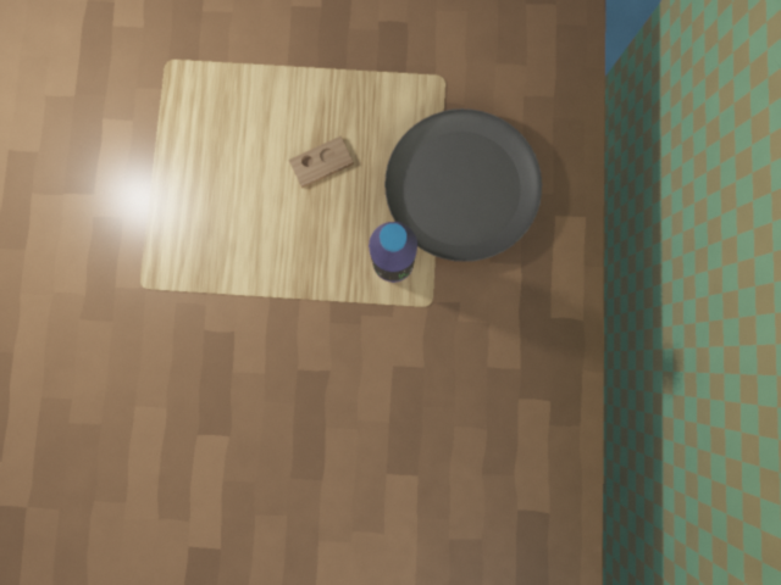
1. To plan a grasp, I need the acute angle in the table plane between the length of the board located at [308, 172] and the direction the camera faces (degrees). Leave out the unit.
68
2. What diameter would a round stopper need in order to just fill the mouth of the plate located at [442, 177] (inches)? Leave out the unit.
8.5
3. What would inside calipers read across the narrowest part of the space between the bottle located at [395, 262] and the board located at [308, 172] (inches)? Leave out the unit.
4.8
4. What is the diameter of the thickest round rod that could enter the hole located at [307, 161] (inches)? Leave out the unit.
0.7
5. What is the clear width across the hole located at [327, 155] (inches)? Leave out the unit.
0.9
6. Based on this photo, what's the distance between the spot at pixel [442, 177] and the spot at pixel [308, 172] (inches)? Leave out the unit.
7.5
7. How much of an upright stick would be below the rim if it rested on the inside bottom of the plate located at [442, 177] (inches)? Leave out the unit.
0.8
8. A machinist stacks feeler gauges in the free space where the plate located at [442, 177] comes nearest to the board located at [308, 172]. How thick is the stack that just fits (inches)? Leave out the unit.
2.0
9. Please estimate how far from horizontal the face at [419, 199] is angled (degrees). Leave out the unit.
0
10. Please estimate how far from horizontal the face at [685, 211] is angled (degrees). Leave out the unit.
90
